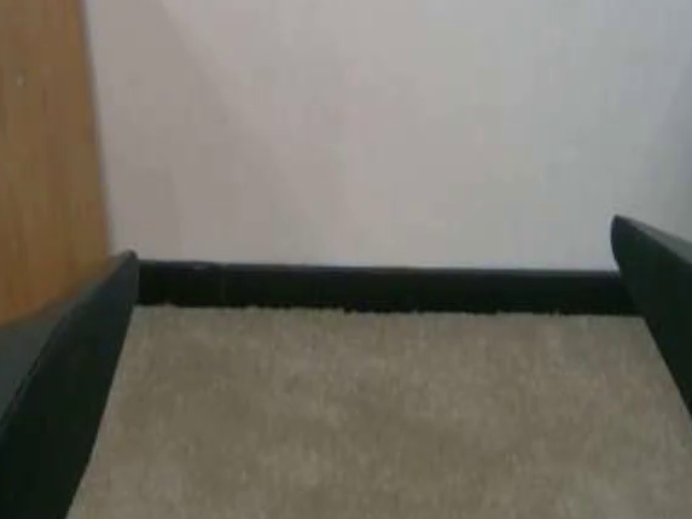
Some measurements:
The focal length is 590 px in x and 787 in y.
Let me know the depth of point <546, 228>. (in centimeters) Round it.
About 79 centimeters.
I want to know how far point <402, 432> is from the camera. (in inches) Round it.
About 26 inches.
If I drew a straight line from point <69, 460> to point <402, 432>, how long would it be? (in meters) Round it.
About 0.60 meters.
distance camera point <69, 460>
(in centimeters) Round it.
About 10 centimeters.
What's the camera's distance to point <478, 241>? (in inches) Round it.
About 31 inches.
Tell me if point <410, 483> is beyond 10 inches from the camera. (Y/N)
Y.
